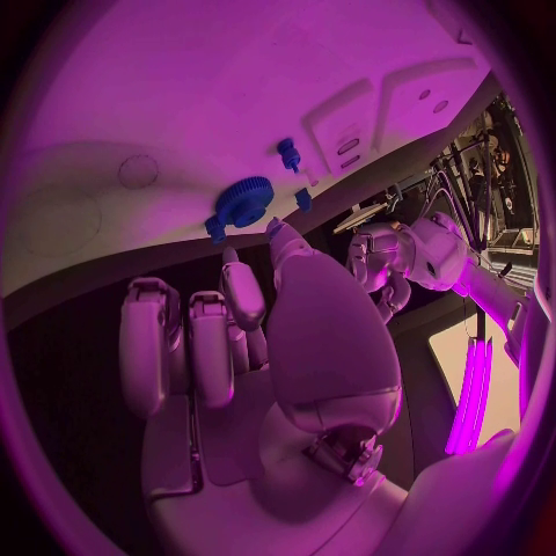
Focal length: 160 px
Distance of pixel (147, 239) from the lens (m)? Tell me briefly. -> Somewhere near 0.115 m.
Would you say pixel (166, 162) or pixel (194, 235) is farther from the camera? Tell me briefly. -> Pixel (194, 235).
Guess how far pixel (287, 180) is from the lens. I need it in m. Tell me briefly. -> About 0.159 m.
